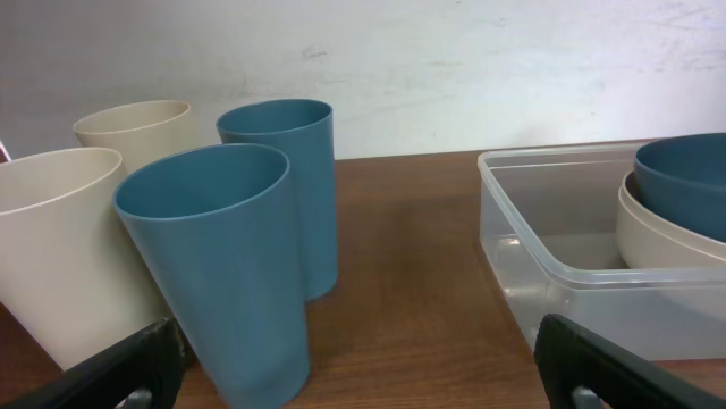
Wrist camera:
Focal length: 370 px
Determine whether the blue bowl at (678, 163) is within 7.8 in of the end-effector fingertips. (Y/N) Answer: N.
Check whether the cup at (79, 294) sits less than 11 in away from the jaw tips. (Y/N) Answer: Y.
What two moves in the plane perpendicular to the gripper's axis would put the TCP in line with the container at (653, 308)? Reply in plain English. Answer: The in-plane displacement from the gripper axis to the container at (653, 308) amounts to 7.2 in right and 3.5 in down.
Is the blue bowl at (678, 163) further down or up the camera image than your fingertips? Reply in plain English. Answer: In the camera image, the blue bowl at (678, 163) appears further up.
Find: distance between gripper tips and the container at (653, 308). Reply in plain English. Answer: Looks like 9.1 in.
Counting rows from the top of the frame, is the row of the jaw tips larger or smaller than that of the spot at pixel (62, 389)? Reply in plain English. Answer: The row number is smaller for the jaw tips.
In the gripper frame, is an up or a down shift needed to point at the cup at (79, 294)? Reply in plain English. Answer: For pointing at the cup at (79, 294), the required vertical shift in the gripper frame is down.
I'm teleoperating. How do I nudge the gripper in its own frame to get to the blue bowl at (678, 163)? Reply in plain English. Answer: You'd move 12.1 in right, 1.9 in down and 10.6 in forward.
